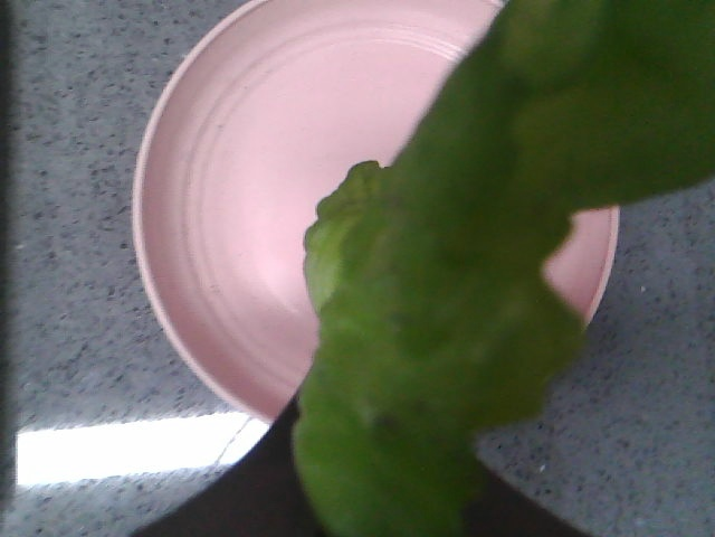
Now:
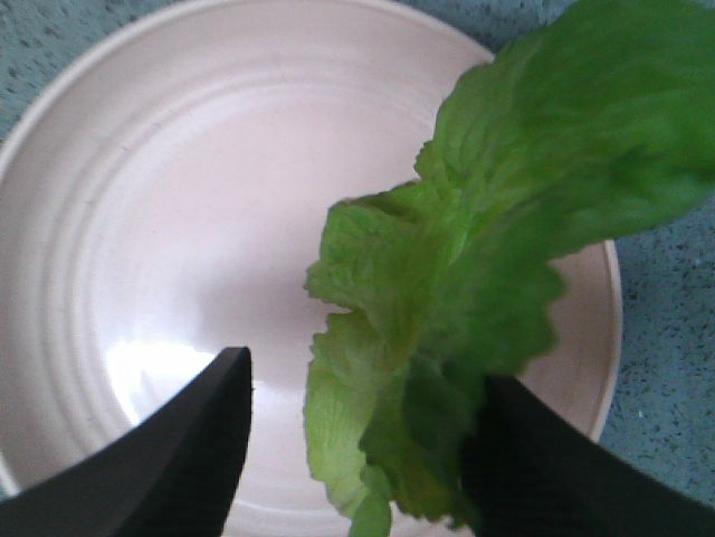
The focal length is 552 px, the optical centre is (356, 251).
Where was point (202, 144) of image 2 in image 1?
[301, 88]
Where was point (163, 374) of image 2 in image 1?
[266, 256]
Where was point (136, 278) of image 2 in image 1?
[249, 183]
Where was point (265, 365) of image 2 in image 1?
hidden
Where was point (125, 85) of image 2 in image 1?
[252, 40]
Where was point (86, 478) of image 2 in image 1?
on the gripper
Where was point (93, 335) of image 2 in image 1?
[217, 224]
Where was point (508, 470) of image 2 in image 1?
on the gripper
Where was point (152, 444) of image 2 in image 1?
on the gripper
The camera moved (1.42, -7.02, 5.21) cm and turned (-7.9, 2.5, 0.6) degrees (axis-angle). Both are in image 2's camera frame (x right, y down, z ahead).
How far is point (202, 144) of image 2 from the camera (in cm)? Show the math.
Match in image 1: (301, 88)
Lens distortion: small
Corrected for the turn = (301, 88) rotated by (7.9, -2.5, -0.6) degrees = (271, 1)
Shift in y = 1 - 144 = -143 px
Pixels from centre = 1 - 251 = -250 px
Depth = (focal length * move down - pixels from centre * move ahead) / shift = (552 * (-7.02) - (-250) * 5.21) / (-143) = (-3875.04 - (-1302.5)) / (-143) = -2572.54 / (-143) = 18.0 cm
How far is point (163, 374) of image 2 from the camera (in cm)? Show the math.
Match in image 1: (266, 256)
Lens distortion: small
Corrected for the turn = (266, 256) rotated by (7.9, -2.5, -0.6) degrees = (240, 180)
Shift in y = 180 - 374 = -194 px
Pixels from centre = 180 - 251 = -71 px
Depth = (focal length * move down - pixels from centre * move ahead) / shift = (552 * (-7.02) - (-71) * 5.21) / (-194) = (-3875.04 - (-369.91)) / (-194) = -3505.13 / (-194) = 18.1 cm
